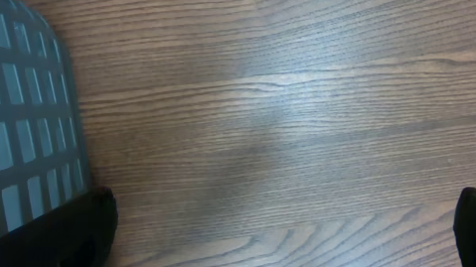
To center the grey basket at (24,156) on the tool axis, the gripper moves 15.8cm to the left and 5.1cm down.
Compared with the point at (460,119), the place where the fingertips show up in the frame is lower.
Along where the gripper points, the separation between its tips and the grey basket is 8.9cm.
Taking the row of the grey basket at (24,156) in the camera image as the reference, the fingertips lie below it.
